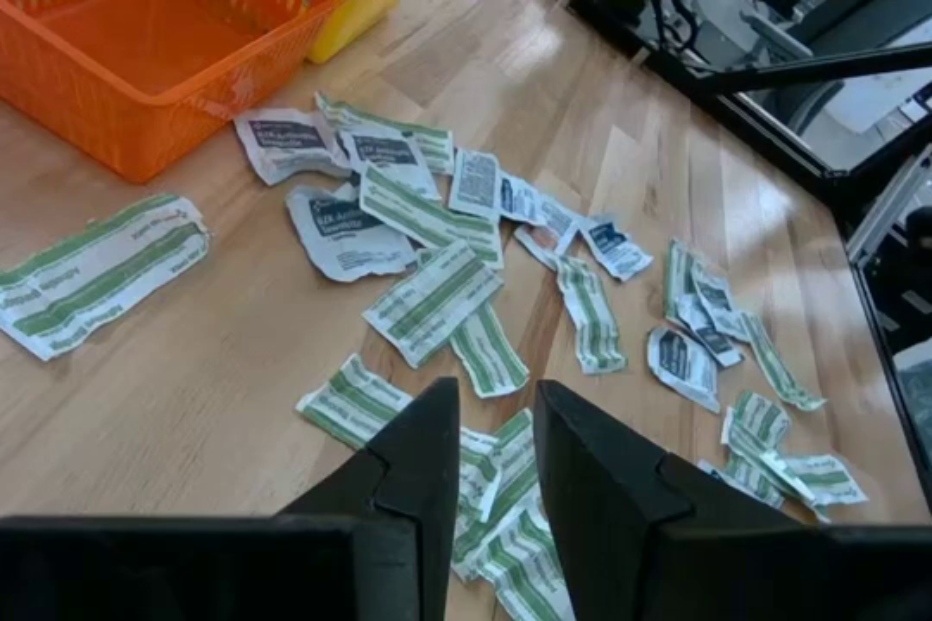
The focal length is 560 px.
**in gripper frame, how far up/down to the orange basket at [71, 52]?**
It's 7.4 cm up.

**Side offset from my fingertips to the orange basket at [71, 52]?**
I'd say 13.0 cm to the left.

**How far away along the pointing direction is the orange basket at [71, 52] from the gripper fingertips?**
Close to 9.8 cm.

